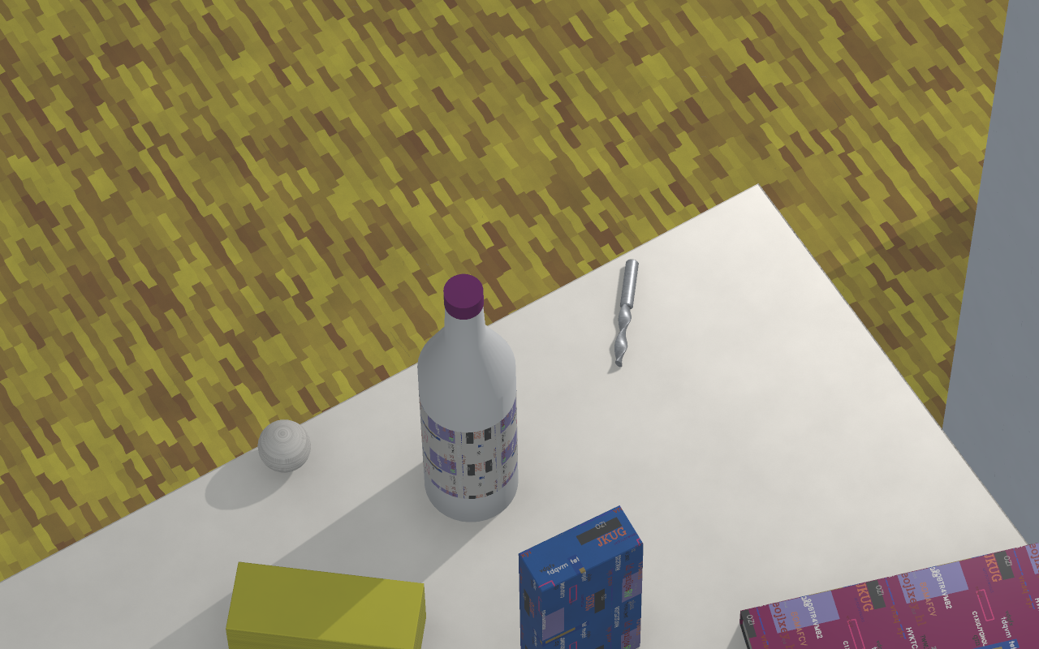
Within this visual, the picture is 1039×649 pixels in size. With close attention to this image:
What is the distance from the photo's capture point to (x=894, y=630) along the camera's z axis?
339.0 cm

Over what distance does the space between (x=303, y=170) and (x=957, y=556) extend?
1.28 m

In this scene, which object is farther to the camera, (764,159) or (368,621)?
(764,159)

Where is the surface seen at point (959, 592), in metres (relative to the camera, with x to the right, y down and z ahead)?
(0.348, 0.212, 3.407)

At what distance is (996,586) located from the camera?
3.41 metres

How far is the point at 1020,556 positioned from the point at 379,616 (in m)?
0.51

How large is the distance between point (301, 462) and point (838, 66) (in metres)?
1.30

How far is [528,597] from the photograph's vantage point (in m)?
3.29

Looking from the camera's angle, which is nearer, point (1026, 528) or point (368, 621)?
point (368, 621)

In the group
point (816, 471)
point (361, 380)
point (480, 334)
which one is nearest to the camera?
point (480, 334)

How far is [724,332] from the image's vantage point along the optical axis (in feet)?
11.66

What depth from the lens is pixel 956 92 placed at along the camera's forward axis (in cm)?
458.2

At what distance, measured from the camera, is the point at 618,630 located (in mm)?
3365

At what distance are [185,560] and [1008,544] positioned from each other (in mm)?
659

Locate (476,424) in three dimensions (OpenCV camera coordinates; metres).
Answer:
(-0.034, 0.077, 3.329)

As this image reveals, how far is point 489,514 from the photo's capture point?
346.4cm

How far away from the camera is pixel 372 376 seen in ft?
14.48

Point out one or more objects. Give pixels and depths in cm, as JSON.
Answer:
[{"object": "box", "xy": [584, 587], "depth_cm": 326.8}, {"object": "bottle", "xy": [468, 410], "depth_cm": 330.8}]
